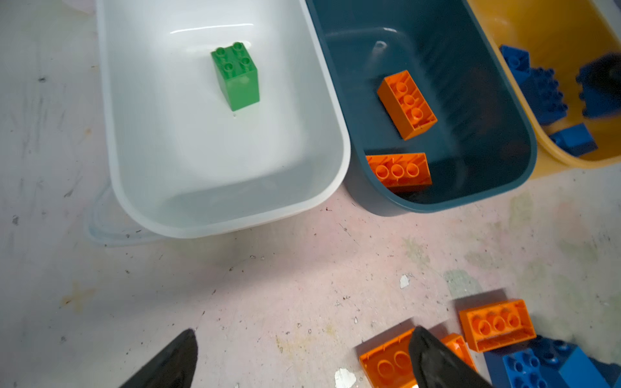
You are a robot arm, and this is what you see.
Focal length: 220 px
(1) A curtain drawn across the picture starting from the left side would cover which first, the studded blue brick at (514, 362) or the green block at (236, 69)?
a. the green block
b. the studded blue brick
Solution: a.
(2) A speaker who always confuses left and right asks for 'the left one' of the green block at (236, 69) and the blue block at (516, 57) in this picture. Which do they actually want, the green block at (236, 69) or the blue block at (516, 57)?
a. the green block
b. the blue block
Solution: b.
(3) If rows were numbered upward starting from the bottom edge, which of the studded blue brick at (514, 362) or the green block at (236, 69) would be in a lower-numbered row?
a. the studded blue brick
b. the green block
Solution: a.
